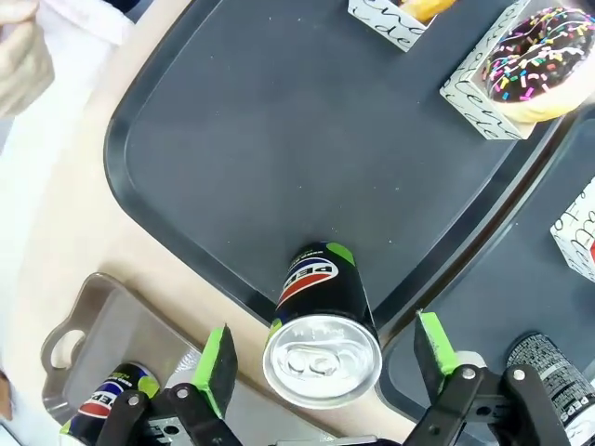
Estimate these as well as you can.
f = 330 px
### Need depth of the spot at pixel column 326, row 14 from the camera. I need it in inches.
7.7

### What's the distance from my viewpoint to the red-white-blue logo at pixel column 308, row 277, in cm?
17.1

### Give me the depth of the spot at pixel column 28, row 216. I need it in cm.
25.3

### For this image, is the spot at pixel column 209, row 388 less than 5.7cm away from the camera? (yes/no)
No.

